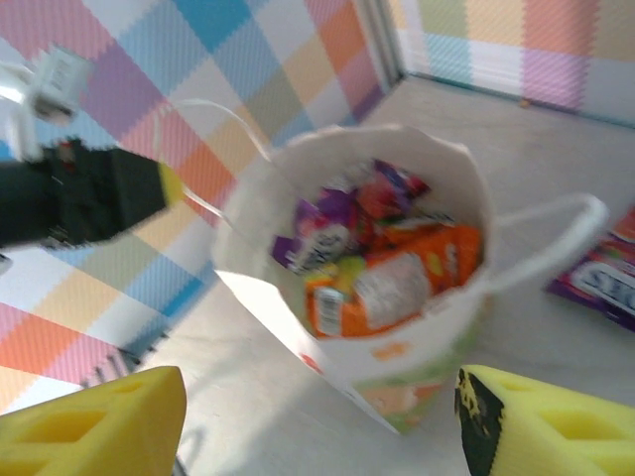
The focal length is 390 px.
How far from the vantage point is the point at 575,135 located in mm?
529

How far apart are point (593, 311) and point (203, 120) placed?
0.554 metres

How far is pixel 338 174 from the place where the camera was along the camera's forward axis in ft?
1.246

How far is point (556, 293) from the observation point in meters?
0.424

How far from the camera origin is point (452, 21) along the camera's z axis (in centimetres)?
59.7

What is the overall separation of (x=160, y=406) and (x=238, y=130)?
0.591 metres

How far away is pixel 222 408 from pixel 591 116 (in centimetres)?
65.8

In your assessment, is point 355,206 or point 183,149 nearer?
point 355,206

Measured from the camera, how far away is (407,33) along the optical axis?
0.680 metres

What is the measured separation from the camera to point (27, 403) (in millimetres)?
607

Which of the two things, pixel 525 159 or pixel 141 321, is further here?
pixel 141 321

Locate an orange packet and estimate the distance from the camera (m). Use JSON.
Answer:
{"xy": [397, 288], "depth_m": 0.294}

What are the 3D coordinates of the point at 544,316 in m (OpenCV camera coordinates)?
(0.257, 0.086, 0.429)

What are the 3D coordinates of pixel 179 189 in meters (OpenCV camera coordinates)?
(-0.101, -0.038, 0.295)

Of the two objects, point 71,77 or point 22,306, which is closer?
point 71,77

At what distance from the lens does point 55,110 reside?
0.815ft

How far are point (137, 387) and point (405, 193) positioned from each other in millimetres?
310

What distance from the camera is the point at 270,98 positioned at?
2.092ft
